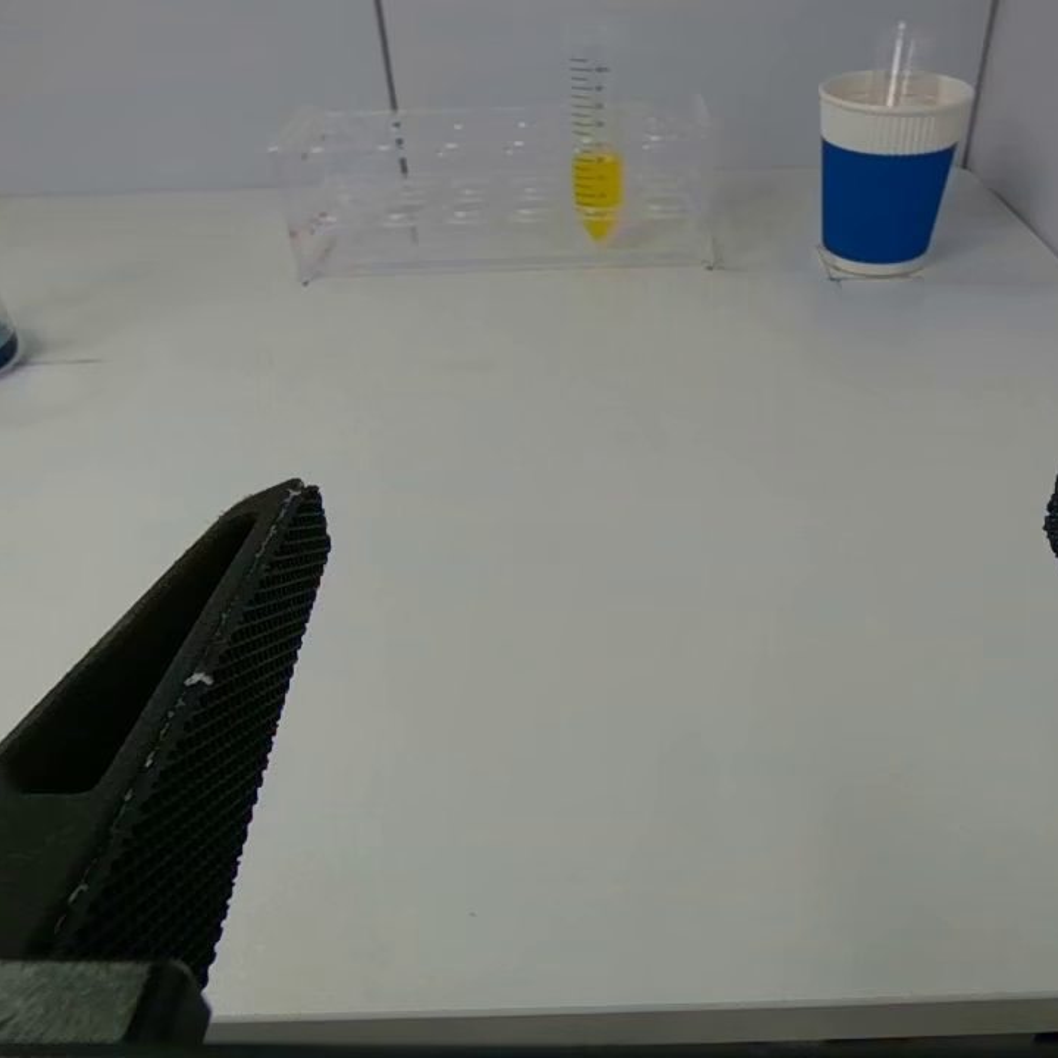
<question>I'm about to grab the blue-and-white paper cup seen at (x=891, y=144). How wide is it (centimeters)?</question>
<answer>6.3 cm</answer>
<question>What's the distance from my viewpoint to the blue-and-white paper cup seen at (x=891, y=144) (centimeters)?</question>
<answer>46.8 cm</answer>
